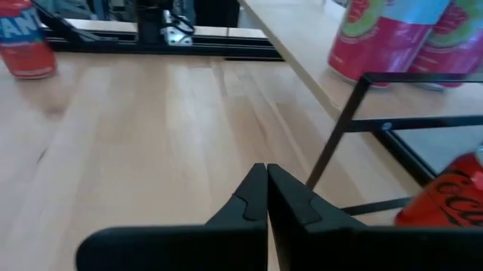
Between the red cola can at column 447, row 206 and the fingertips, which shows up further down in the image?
the red cola can at column 447, row 206
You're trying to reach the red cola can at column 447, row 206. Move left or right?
right
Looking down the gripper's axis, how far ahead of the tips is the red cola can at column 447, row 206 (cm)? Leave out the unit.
7.8
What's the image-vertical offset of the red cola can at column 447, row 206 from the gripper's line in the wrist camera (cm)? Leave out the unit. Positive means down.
+7.5
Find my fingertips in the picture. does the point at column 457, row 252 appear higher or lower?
lower
